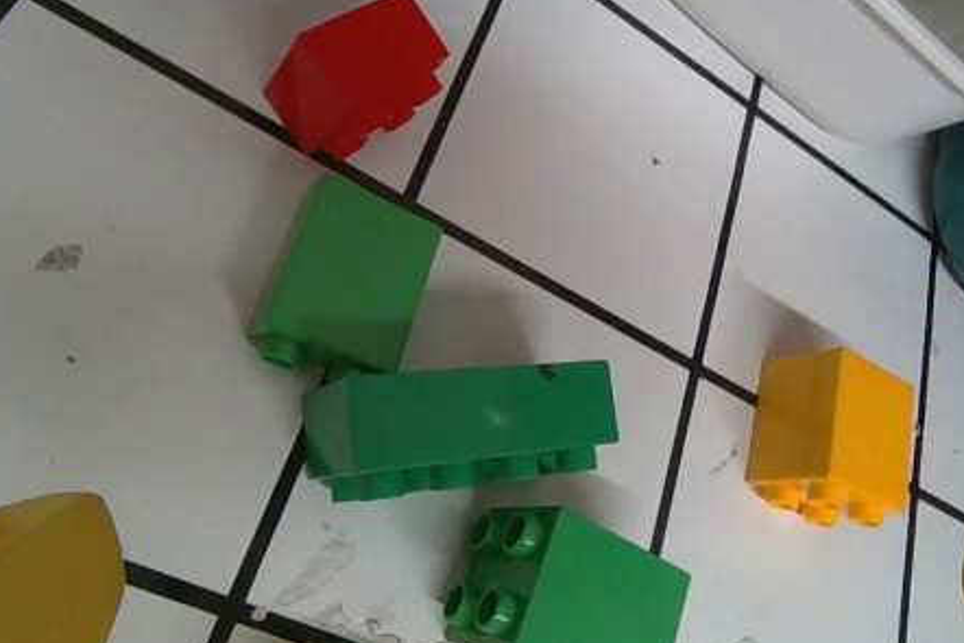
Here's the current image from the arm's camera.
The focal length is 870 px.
Horizontally speaking, is the green brick located at (443, 428) between the yellow lego located at (832, 426) and the right edge of the image?
Answer:
no
If the yellow lego located at (832, 426) were turned to face the green lego located at (557, 596), would it be facing to the left or right in the photo?
Answer:
left
If the items were listed from top to bottom as they appear in the image, would the green brick located at (443, 428) come before the green lego located at (557, 596)?
Answer:
yes
